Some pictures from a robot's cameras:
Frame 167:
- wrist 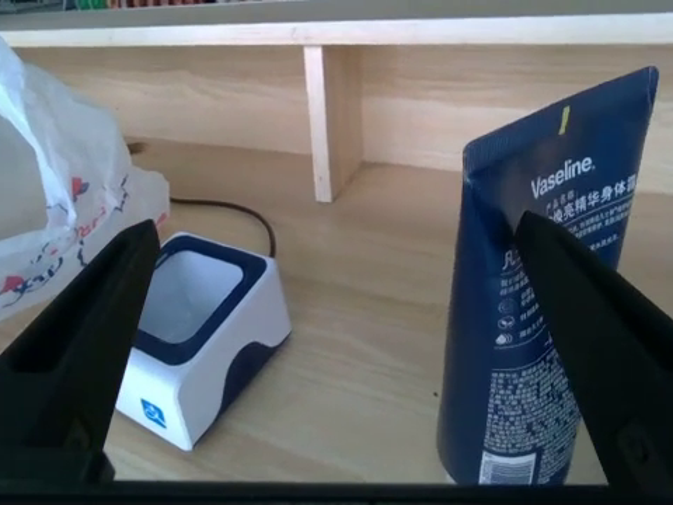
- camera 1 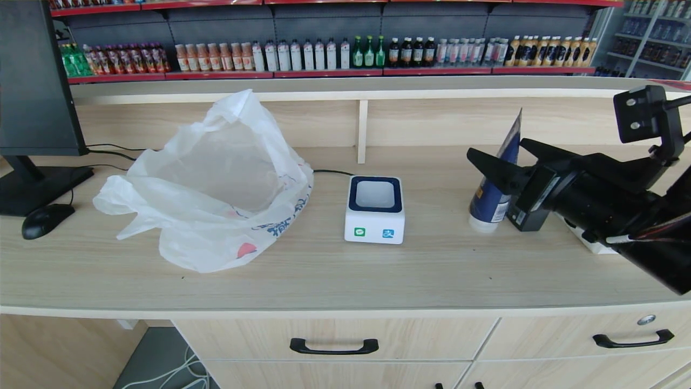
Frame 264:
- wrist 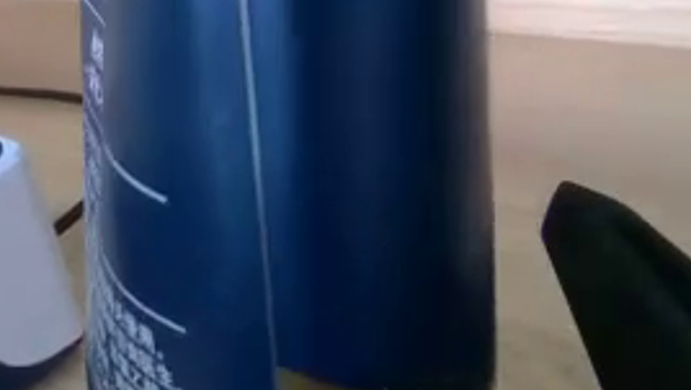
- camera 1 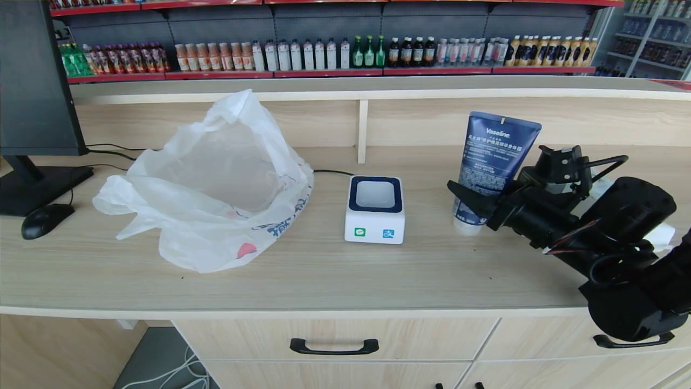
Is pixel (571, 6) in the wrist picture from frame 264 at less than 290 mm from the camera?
No
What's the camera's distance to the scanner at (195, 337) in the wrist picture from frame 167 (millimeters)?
Approximately 247 mm
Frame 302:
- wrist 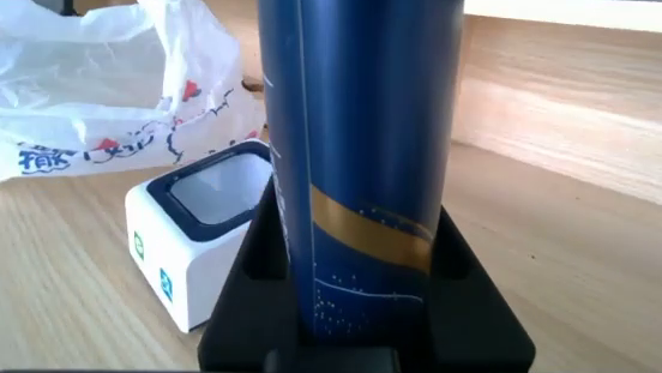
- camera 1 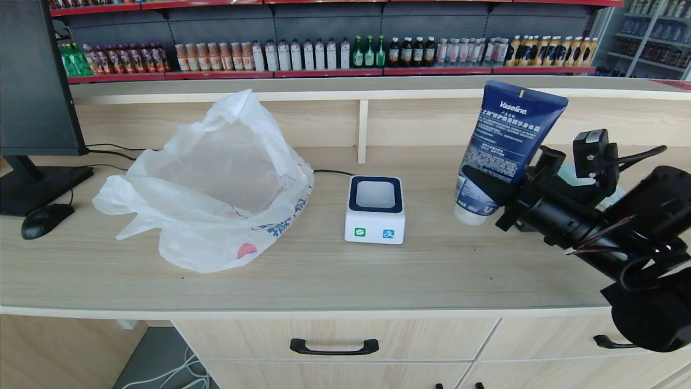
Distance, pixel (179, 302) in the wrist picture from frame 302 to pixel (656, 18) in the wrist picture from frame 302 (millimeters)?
Approximately 342 mm
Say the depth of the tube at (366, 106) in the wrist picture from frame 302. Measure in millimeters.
Approximately 53 mm
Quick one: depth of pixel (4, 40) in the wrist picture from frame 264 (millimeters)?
Approximately 504 mm
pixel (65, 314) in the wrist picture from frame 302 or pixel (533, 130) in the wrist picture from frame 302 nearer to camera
Pixel (65, 314) in the wrist picture from frame 302
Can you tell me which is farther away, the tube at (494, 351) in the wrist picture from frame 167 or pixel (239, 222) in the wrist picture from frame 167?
Pixel (239, 222) in the wrist picture from frame 167
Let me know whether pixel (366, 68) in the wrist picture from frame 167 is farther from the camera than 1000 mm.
No
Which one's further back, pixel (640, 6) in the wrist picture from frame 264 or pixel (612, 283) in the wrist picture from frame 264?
Pixel (640, 6) in the wrist picture from frame 264
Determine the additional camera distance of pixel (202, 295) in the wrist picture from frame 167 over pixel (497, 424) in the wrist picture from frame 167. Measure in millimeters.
Approximately 121 mm
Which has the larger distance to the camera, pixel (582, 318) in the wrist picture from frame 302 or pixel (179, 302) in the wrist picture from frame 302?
Pixel (582, 318) in the wrist picture from frame 302
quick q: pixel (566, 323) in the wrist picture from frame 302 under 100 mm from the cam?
No
